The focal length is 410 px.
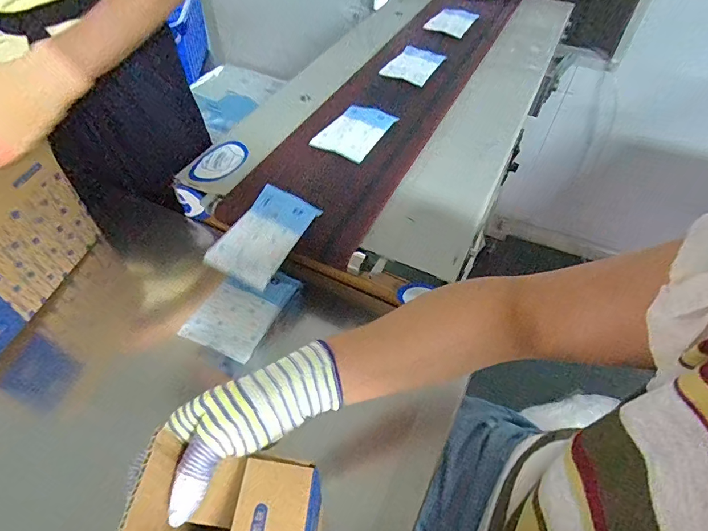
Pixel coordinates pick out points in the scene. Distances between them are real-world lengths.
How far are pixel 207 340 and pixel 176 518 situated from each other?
0.23 m

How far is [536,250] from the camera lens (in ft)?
5.25

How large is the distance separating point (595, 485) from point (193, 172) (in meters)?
0.58

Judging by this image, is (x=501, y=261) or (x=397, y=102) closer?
(x=397, y=102)

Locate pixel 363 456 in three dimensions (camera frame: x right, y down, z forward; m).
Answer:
(0.012, 0.252, 0.546)

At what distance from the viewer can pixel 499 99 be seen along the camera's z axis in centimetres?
144.5

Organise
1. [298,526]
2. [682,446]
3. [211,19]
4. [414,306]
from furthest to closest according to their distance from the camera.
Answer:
[211,19] > [414,306] > [298,526] > [682,446]

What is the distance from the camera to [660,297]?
24.1 centimetres

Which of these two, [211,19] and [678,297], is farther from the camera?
[211,19]

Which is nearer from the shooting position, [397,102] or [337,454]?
[337,454]

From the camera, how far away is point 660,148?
134.3 cm

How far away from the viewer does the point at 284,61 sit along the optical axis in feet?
5.07

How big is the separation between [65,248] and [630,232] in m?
1.89

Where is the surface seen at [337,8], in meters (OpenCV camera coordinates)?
(-0.053, -0.809, 1.307)

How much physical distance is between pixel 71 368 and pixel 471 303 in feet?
1.88

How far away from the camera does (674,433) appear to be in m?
0.23

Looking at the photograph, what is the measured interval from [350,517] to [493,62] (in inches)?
50.84

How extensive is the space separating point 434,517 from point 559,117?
4.186 feet

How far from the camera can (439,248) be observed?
544 mm

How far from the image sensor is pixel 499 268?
1597 mm

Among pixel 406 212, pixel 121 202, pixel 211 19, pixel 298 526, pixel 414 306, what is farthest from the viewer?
pixel 211 19

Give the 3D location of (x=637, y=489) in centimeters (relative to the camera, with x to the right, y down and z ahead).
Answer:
(16.6, 13.1, 24.3)

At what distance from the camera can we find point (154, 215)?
29.11 inches
